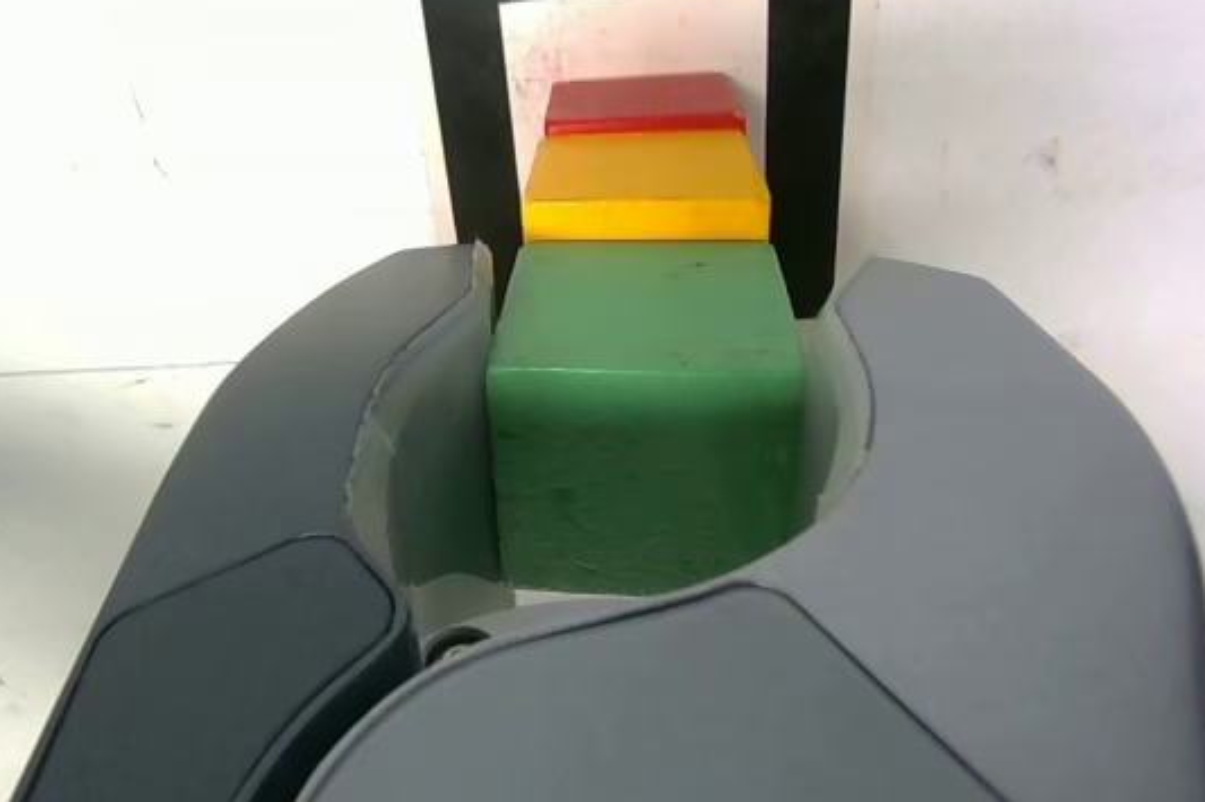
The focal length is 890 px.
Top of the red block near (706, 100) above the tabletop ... 3.8 cm
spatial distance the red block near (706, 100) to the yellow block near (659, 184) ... 4.8 cm
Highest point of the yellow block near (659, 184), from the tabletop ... 8.3 cm
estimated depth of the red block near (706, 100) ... 18.4 cm
